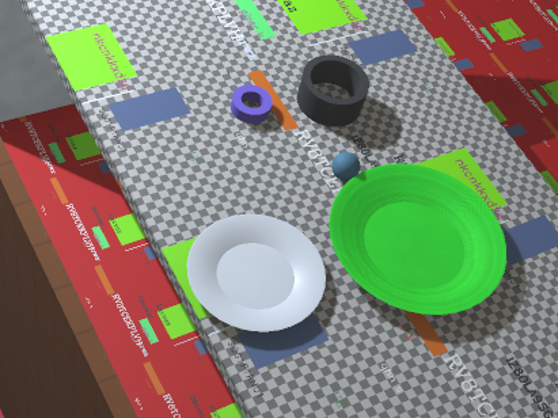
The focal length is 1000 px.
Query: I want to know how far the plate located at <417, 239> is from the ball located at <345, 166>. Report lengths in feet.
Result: 0.5 feet
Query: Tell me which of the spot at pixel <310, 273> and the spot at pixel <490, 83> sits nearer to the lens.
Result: The spot at pixel <310, 273>
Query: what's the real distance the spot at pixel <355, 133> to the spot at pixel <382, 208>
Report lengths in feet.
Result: 0.5 feet
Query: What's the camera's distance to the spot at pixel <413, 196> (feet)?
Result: 4.5 feet
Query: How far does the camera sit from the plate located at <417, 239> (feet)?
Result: 4.4 feet
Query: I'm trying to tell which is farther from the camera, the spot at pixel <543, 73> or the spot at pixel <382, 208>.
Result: The spot at pixel <543, 73>
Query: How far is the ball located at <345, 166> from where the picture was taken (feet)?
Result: 4.5 feet
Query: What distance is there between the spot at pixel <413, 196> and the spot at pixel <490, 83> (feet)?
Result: 4.0 feet
